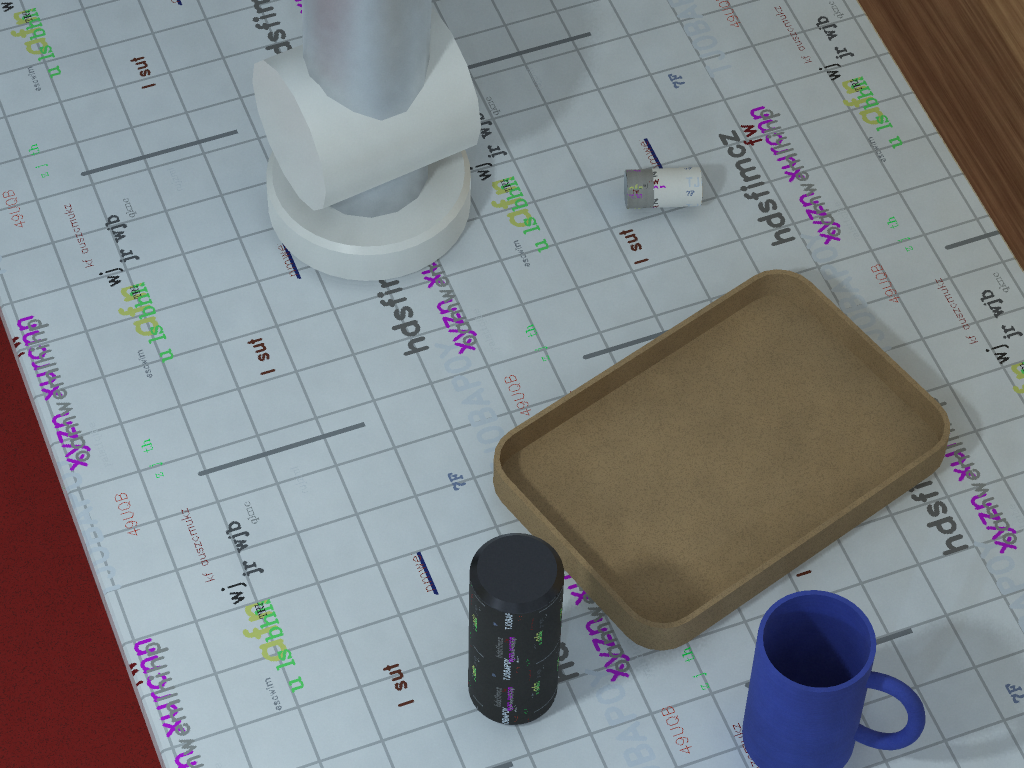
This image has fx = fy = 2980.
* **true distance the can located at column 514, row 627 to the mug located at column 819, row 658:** 0.6 ft
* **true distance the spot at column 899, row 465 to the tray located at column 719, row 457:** 0.4 ft
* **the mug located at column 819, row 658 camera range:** 5.7 ft
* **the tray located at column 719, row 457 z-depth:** 6.1 ft
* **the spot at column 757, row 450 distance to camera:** 6.1 ft
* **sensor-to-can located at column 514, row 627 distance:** 5.5 ft
